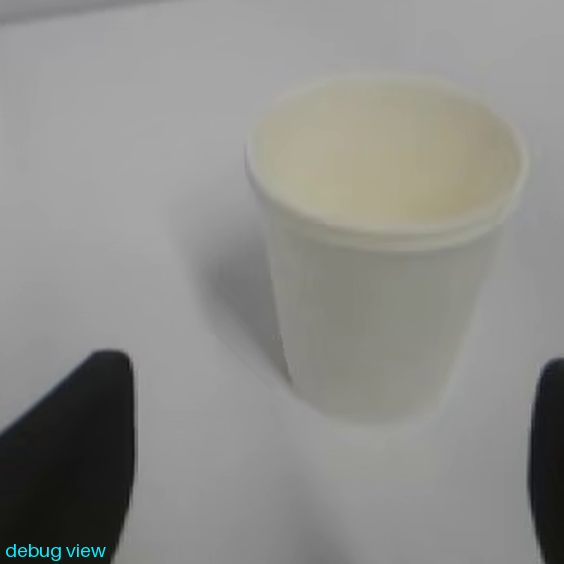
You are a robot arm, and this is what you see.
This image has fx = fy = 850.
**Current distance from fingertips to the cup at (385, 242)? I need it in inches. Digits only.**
2.7

